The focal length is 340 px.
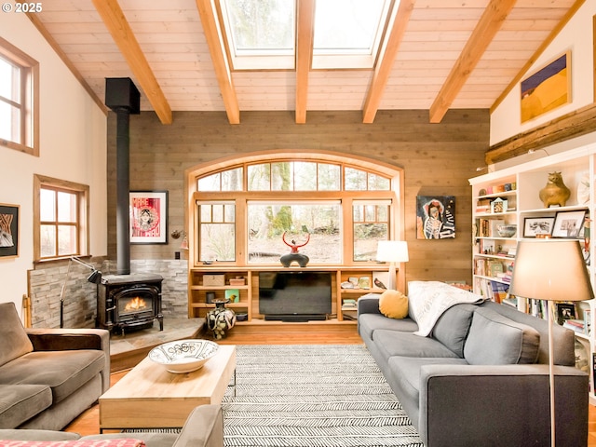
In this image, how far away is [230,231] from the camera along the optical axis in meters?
5.11

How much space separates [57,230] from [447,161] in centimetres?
505

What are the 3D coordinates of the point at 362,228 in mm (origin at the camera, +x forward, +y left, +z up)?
(5141, -974, -77)

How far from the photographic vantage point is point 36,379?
89.7 inches

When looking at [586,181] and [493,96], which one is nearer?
[586,181]

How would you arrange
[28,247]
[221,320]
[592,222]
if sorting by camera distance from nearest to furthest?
1. [592,222]
2. [28,247]
3. [221,320]

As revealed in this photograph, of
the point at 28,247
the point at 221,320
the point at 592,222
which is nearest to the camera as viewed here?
the point at 592,222

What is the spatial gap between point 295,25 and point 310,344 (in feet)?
12.1

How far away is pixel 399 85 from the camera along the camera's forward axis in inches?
171

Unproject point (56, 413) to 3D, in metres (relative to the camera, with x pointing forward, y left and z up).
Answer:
(2.31, 1.63, -1.29)

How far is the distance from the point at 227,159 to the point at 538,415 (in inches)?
165

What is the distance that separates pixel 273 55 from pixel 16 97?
2.70 meters

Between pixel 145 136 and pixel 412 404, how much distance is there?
14.8ft

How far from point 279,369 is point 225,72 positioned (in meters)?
3.27

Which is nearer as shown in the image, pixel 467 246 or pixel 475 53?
pixel 475 53

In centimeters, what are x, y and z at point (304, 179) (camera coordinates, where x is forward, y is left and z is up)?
(514, -11, 67)

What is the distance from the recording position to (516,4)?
3.28m

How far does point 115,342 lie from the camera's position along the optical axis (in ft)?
12.3

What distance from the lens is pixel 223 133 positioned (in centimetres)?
480

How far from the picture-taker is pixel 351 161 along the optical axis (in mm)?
4973

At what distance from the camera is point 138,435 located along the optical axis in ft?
5.39

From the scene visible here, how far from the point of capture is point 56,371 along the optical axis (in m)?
2.39

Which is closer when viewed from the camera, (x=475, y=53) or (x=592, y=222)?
(x=592, y=222)
